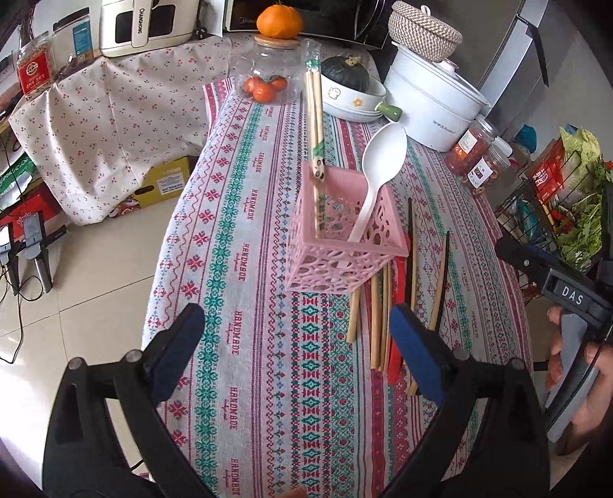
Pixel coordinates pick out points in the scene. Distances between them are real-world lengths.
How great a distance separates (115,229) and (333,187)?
24.40 inches

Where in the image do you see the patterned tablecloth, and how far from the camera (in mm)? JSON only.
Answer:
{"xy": [267, 344], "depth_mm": 194}

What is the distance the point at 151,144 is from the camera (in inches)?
18.40

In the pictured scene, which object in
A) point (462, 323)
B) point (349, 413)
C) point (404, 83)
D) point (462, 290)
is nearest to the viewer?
point (349, 413)

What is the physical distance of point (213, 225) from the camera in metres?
0.241

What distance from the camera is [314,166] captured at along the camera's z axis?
0.171 meters

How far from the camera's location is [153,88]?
36.6 cm

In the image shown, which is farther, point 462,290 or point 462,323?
point 462,290

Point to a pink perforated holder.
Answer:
[345,238]

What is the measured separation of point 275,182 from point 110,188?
0.420 meters

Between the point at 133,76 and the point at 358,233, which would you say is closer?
the point at 358,233

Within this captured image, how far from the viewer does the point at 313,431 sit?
157 mm

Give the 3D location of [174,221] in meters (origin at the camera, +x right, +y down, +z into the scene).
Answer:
(-0.134, -0.022, 0.235)

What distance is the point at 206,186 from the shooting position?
26.1cm

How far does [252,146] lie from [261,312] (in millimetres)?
227

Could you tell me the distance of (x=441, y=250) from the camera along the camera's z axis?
0.298 m

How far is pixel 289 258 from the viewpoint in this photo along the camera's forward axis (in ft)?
0.736

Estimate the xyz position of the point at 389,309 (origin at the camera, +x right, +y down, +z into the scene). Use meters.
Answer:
(0.100, 0.072, 0.229)

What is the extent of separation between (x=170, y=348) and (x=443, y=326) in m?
0.286

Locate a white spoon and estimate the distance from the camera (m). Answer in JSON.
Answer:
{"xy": [379, 168], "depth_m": 0.177}
